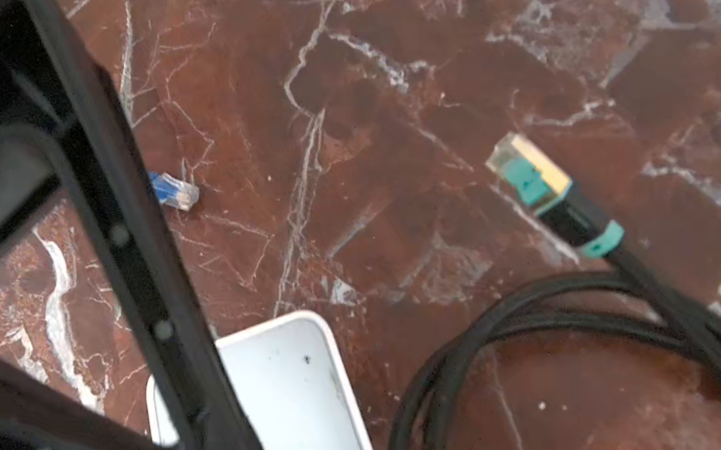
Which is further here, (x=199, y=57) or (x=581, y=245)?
(x=199, y=57)

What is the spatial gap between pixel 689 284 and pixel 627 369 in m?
0.04

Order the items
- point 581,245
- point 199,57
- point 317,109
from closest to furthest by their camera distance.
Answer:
point 581,245
point 317,109
point 199,57

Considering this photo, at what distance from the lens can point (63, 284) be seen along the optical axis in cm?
22.3

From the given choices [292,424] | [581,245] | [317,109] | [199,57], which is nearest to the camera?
[292,424]

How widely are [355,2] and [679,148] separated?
0.16 meters

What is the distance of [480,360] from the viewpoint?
196mm

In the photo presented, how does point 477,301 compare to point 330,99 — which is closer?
point 477,301

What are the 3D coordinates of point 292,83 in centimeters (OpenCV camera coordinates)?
(-3.7, -6.6, 27.4)

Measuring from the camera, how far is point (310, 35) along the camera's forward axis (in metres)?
0.29

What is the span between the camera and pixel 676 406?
0.611 ft

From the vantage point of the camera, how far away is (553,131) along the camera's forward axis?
0.24 m

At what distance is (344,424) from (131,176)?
119 millimetres

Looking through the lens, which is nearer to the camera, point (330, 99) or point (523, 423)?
point (523, 423)

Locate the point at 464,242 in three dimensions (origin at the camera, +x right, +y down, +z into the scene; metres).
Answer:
(0.038, 0.008, 0.221)

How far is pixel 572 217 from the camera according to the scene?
7.12 inches

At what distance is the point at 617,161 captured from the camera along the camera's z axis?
235mm

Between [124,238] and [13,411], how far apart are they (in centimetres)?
3.1

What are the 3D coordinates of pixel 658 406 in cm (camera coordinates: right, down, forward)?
(9.1, 5.5, 18.6)

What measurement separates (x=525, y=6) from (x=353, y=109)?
0.302 ft

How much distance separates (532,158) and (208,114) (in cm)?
16.1

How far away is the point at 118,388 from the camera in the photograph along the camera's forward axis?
7.70 inches

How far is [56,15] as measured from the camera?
63 mm
